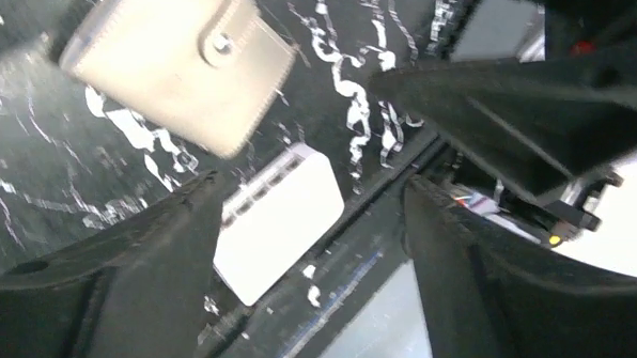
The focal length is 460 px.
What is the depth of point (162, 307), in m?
0.095
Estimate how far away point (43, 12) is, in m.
0.197
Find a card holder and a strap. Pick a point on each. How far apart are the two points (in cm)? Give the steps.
Card holder: pixel (174, 46), depth ~ 22.1 cm
Strap: pixel (224, 39), depth ~ 23.5 cm
Difference in the image plane ~ 2.2 cm
Depth difference = 23.5 - 22.1 = 1.4 cm
Distance = sqrt(difference in the image plane**2 + depth difference**2) = sqrt(2.2**2 + 1.4**2) = 2.6 cm
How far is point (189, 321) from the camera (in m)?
0.115
